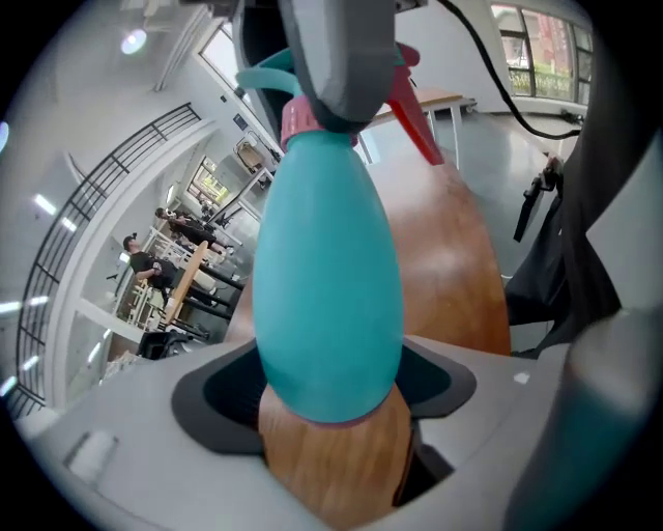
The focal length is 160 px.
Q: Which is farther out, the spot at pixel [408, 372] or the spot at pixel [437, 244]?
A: The spot at pixel [437, 244]
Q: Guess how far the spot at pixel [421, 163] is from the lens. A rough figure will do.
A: 348 mm
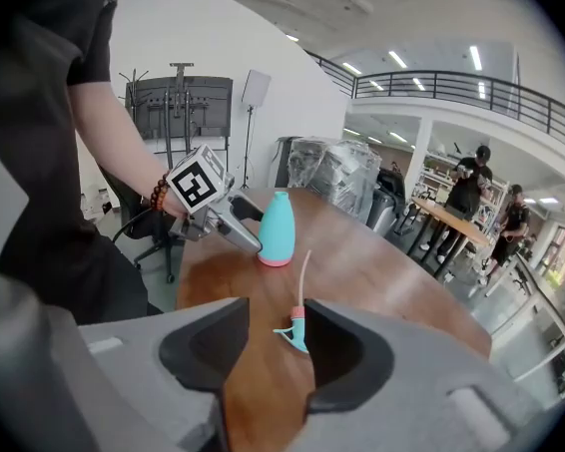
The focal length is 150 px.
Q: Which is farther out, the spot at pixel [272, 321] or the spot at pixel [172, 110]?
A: The spot at pixel [172, 110]
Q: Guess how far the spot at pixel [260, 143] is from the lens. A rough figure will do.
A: 1857 mm
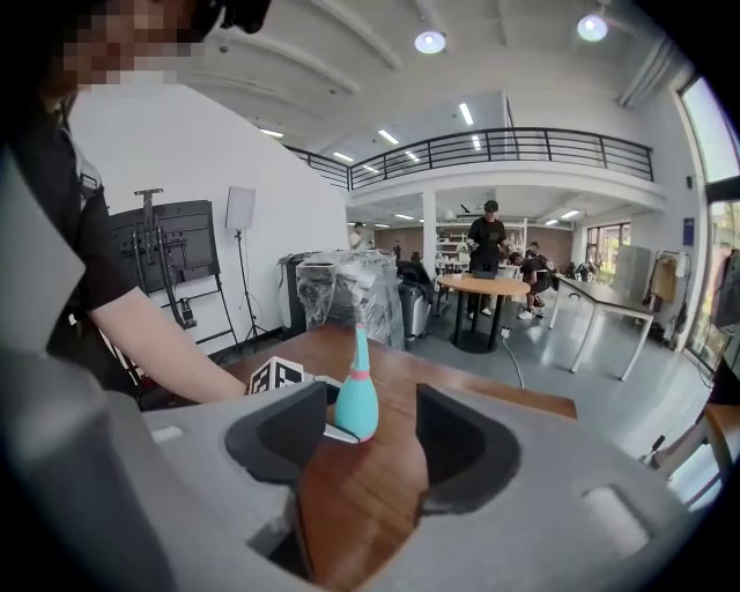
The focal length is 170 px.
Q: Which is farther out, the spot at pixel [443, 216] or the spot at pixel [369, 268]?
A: The spot at pixel [443, 216]
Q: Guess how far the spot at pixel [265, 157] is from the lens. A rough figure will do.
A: 1535 mm
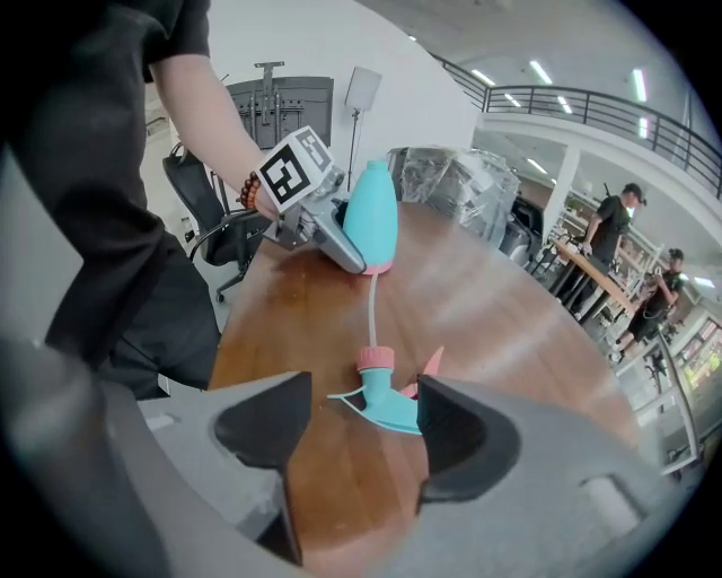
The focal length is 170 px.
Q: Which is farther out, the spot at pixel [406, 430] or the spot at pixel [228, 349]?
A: The spot at pixel [228, 349]
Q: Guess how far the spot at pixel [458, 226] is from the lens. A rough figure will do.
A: 501 mm
